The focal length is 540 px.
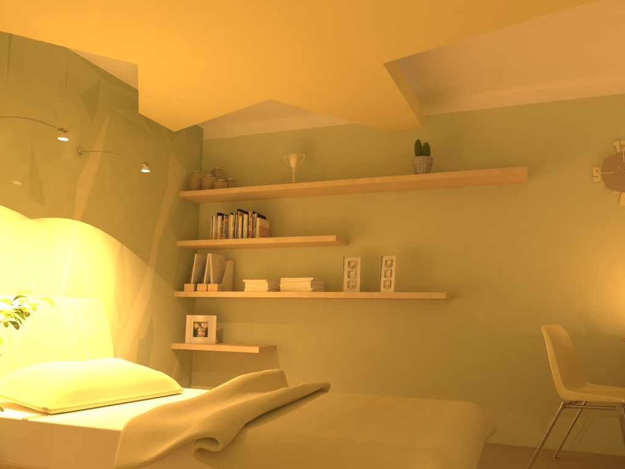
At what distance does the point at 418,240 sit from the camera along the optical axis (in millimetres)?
3923

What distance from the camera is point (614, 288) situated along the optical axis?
135 inches

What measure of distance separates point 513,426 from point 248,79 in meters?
2.76

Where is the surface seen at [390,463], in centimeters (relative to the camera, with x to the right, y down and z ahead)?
(24, 69, 163)

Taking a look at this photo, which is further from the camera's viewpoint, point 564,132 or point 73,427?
point 564,132

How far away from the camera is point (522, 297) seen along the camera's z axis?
362cm

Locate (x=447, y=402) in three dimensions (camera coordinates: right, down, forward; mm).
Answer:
(630, 787, 2532)

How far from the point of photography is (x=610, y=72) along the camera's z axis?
3500mm

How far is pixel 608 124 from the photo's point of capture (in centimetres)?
358

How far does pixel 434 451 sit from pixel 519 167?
233 cm

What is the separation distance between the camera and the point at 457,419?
2.13 meters

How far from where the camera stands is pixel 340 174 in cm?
421

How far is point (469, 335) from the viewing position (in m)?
3.71

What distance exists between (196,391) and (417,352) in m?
1.61

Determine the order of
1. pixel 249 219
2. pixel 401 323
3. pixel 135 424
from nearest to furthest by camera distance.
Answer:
pixel 135 424
pixel 401 323
pixel 249 219

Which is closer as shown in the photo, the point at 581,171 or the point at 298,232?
the point at 581,171

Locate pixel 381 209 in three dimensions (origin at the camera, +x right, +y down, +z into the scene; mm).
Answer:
(519, -190, 4053)

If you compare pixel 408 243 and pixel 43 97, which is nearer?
pixel 43 97

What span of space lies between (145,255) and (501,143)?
267 cm

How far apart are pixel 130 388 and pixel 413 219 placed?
89.1 inches

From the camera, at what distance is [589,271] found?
138 inches

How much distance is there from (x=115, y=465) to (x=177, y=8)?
1881 millimetres

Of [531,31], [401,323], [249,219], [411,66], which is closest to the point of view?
[531,31]
